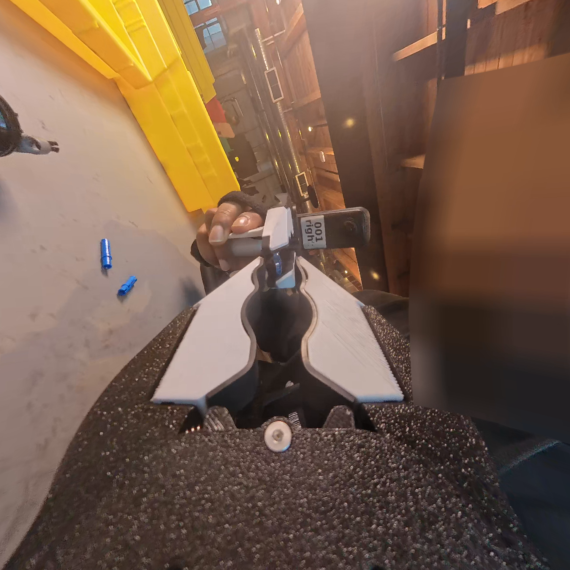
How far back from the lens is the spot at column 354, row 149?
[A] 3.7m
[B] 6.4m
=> A
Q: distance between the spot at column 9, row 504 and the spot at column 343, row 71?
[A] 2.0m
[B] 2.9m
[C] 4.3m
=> C
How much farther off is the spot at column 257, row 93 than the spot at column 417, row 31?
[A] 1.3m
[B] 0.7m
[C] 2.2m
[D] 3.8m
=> C
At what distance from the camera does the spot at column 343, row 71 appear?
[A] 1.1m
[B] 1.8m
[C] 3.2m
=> C
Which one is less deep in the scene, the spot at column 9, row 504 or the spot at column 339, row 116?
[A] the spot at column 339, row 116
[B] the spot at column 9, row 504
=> B
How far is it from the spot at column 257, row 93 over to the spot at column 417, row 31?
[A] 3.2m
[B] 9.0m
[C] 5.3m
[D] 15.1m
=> A
